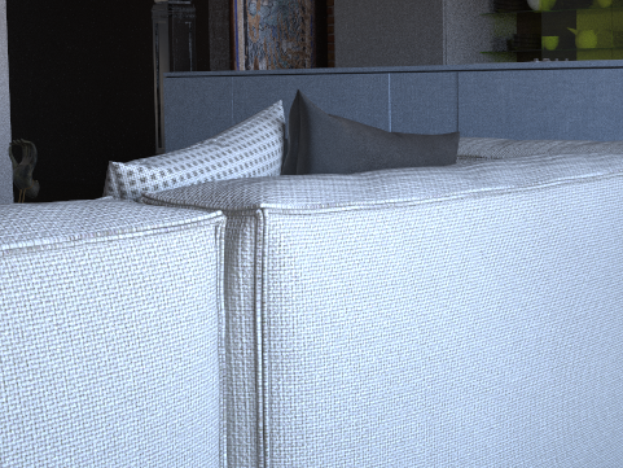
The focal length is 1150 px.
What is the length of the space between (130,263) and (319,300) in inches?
11.2

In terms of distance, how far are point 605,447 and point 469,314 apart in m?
0.43

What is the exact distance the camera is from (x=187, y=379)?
1.35 meters

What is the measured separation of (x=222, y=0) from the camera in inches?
308

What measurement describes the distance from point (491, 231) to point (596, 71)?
182 cm

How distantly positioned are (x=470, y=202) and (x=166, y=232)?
55 cm

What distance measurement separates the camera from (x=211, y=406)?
4.58 feet

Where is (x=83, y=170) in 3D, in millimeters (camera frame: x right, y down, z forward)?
(-1813, -507, 9144)

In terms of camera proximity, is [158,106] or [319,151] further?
[158,106]

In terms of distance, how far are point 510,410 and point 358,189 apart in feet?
1.34

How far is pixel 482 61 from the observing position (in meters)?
7.04

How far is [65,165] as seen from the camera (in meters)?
9.34

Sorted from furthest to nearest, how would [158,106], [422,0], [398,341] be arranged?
[422,0], [158,106], [398,341]

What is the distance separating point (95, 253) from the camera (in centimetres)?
128

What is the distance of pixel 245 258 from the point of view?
1439 mm

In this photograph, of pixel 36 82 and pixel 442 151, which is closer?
pixel 442 151

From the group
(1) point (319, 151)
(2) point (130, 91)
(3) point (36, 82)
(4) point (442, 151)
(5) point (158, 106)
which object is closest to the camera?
(1) point (319, 151)

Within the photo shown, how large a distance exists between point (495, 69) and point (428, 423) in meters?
2.26

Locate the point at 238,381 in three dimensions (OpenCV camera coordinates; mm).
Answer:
(-92, 186, 1467)

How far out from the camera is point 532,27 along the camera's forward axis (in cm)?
715

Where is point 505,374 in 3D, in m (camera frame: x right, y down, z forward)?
(0.29, 0.21, 1.71)

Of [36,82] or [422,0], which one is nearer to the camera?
[422,0]

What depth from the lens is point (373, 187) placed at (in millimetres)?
1647
